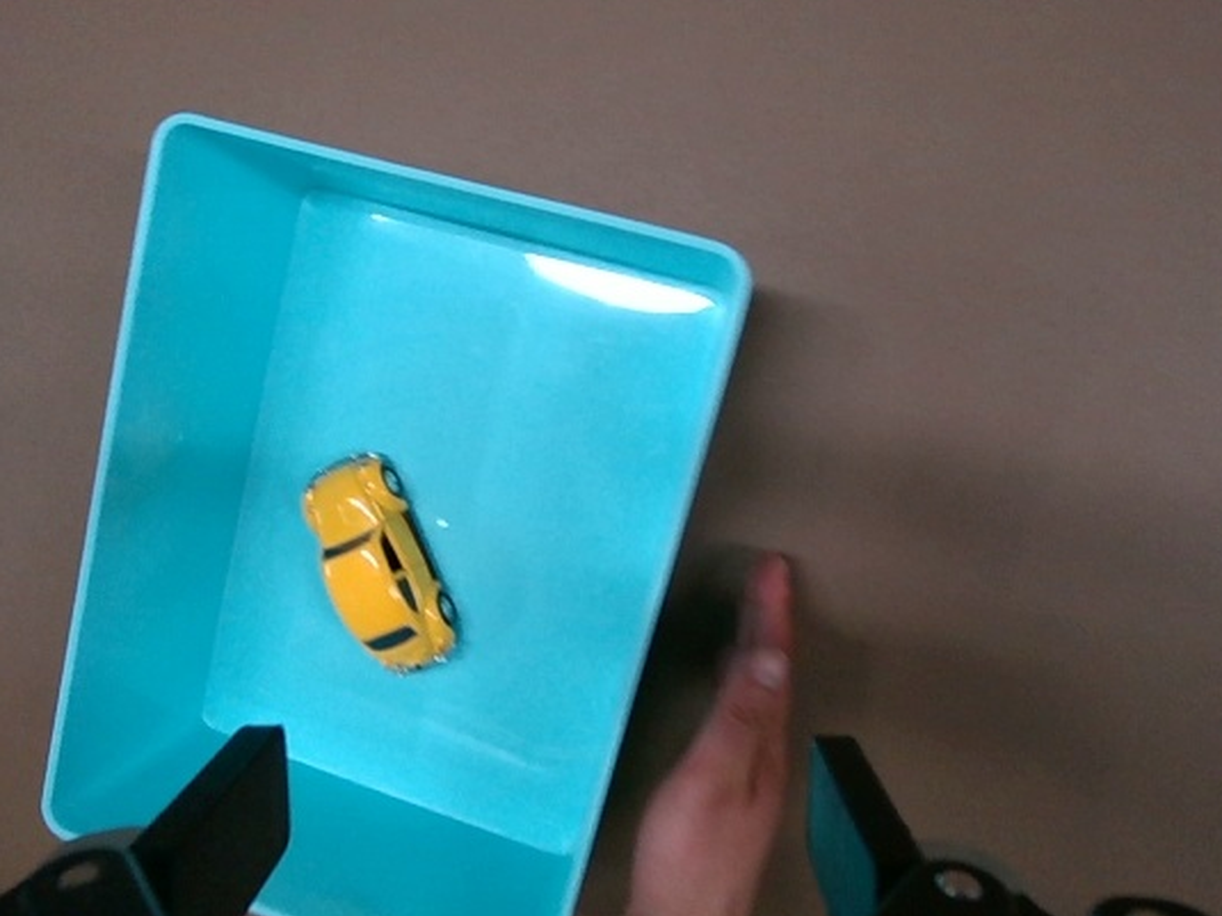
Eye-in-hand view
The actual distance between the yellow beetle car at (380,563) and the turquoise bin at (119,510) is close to 5 inches.
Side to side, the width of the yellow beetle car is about 2 inches.
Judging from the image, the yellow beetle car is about 4 inches long.
